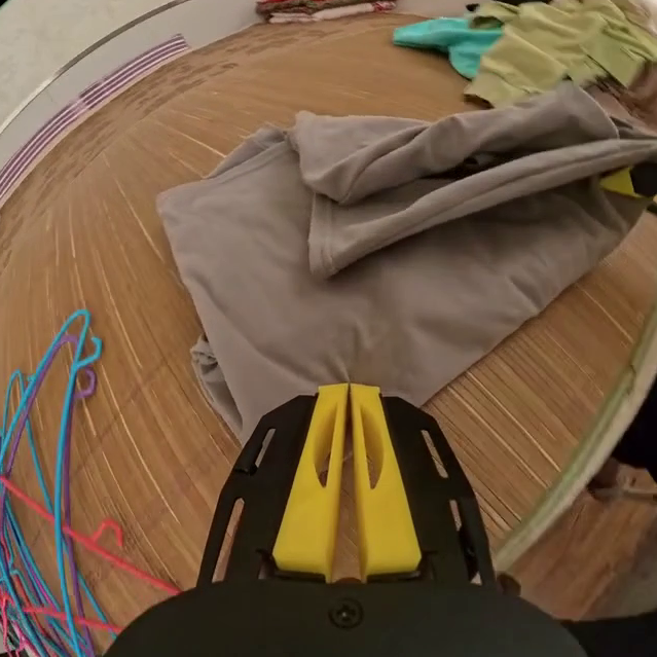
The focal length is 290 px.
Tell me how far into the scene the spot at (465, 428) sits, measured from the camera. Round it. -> 16 centimeters.
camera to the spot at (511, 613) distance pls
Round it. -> 3 centimeters.
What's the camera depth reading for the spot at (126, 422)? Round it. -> 21 centimeters.
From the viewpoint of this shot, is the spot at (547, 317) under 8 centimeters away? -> No.
